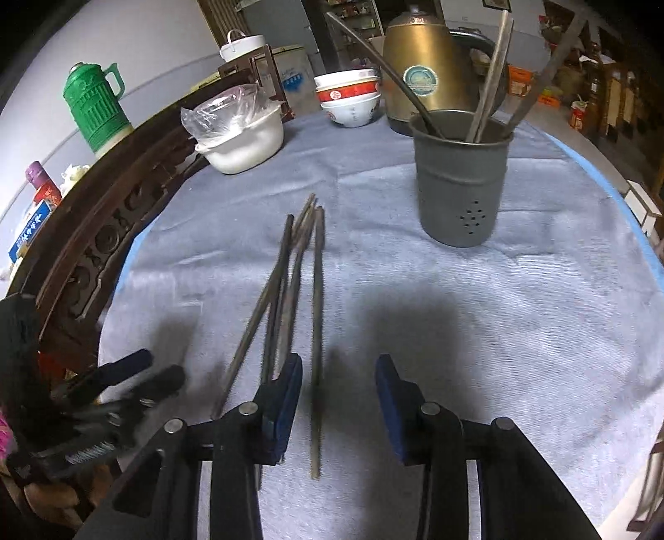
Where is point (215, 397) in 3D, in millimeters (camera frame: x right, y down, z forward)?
(-99, 86, 181)

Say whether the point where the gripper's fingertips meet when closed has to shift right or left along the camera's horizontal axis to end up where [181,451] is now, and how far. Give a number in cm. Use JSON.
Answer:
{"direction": "left", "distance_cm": 4.7}

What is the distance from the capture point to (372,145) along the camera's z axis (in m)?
0.34

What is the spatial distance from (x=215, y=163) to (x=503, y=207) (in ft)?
1.51

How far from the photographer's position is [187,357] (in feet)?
0.69

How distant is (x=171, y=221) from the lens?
0.39 meters

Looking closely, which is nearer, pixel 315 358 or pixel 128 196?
pixel 315 358

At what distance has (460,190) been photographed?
0.15 metres

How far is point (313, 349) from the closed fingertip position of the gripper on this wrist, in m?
0.06

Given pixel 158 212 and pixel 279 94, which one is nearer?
pixel 158 212

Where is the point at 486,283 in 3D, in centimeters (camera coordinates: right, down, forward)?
(11.6, -0.7, 17.3)

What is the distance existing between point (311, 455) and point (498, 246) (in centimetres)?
21.9

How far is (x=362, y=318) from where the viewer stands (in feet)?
0.62

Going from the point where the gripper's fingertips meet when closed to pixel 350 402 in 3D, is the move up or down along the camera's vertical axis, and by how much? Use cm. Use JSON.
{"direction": "down", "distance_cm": 3.5}

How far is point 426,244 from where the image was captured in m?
0.21

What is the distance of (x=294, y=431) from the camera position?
154 mm

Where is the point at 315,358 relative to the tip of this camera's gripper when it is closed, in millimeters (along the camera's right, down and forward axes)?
(-16, 10, 51)

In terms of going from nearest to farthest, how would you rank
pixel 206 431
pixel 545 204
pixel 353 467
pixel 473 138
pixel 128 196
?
1. pixel 206 431
2. pixel 353 467
3. pixel 473 138
4. pixel 545 204
5. pixel 128 196

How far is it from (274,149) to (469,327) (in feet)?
1.42

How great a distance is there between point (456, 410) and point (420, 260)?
12.0cm

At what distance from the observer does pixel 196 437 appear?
6.6cm

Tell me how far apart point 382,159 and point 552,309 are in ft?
0.91

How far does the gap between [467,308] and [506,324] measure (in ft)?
0.11

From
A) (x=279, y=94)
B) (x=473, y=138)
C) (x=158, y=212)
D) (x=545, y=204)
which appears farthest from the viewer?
(x=279, y=94)

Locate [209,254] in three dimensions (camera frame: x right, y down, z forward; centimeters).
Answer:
(-15.6, -4.8, 28.7)

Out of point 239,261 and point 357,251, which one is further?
point 239,261

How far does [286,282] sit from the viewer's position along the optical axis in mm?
224
